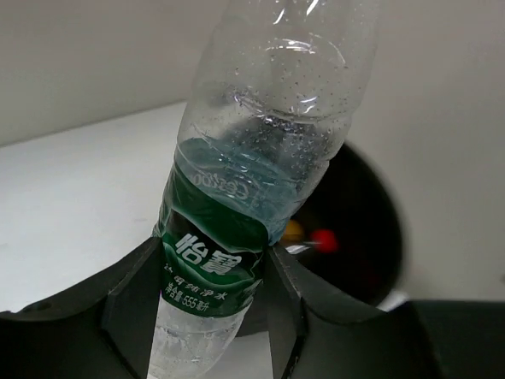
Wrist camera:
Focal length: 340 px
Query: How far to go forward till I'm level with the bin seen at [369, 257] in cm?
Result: Roughly 12.9 centimetres.
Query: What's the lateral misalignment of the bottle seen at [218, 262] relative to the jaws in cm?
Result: I'd say 0.3 centimetres to the right.
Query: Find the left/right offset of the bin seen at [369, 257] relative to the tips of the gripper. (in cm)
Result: Approximately 17.8 centimetres to the right.
